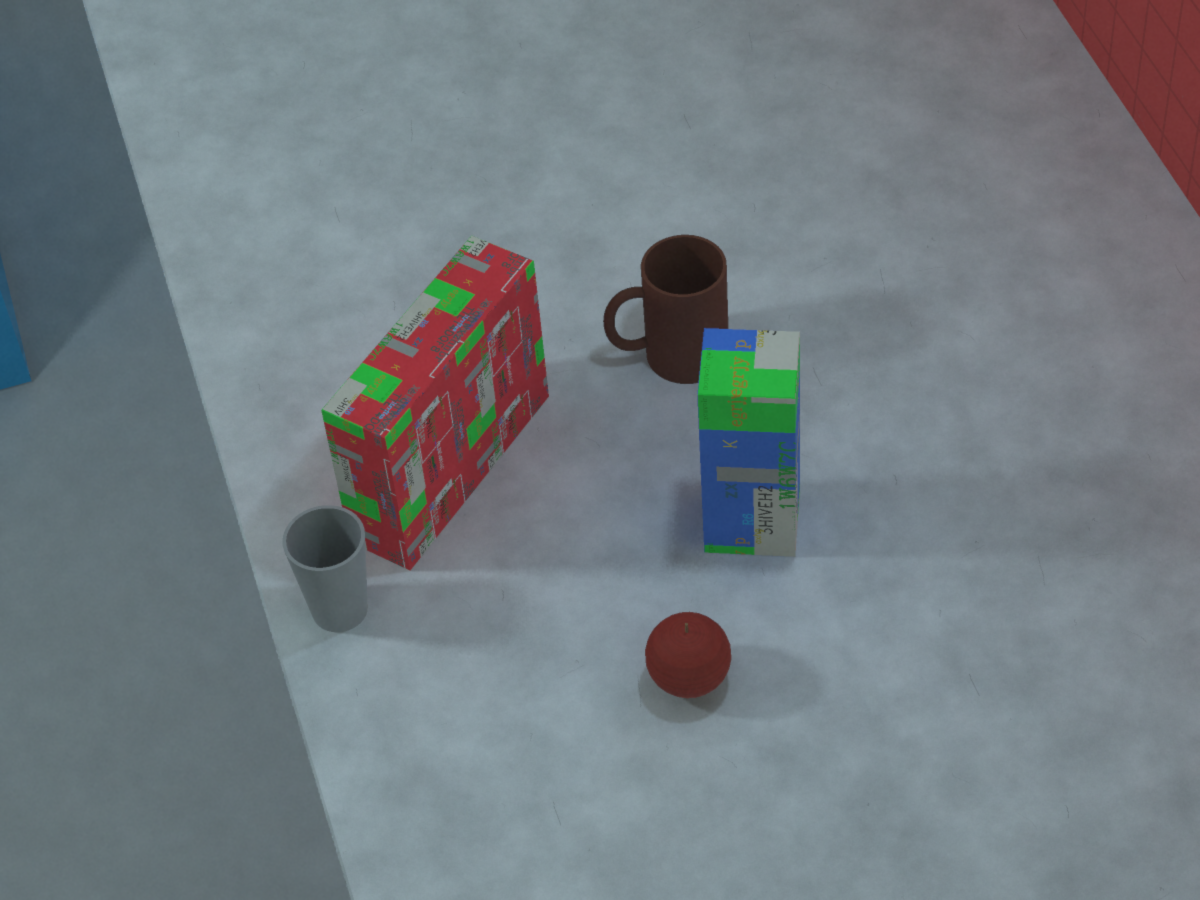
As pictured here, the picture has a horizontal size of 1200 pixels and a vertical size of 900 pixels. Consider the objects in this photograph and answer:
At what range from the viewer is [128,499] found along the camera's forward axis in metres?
3.184

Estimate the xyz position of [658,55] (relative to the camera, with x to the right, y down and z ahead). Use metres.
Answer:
(0.057, -0.385, 2.541)

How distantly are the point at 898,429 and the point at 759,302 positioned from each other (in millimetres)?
190

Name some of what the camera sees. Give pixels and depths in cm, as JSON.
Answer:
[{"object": "mug", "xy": [676, 305], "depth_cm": 219.2}]

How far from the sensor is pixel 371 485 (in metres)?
2.088

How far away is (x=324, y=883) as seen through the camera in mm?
2824

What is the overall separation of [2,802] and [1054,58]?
1408mm

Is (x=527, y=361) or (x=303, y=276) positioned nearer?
(x=527, y=361)

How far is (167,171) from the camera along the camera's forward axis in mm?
2477

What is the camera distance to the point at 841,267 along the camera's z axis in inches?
92.38

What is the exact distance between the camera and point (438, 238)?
239.9cm

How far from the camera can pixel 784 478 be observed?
2.063 m

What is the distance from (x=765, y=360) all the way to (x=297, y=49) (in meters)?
0.780

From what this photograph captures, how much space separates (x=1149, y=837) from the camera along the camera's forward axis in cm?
195.4

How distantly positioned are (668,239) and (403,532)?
348 millimetres

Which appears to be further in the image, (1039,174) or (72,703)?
(72,703)

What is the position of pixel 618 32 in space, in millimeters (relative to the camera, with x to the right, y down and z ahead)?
(18, -411, 2566)

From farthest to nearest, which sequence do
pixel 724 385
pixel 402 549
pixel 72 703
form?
1. pixel 72 703
2. pixel 402 549
3. pixel 724 385
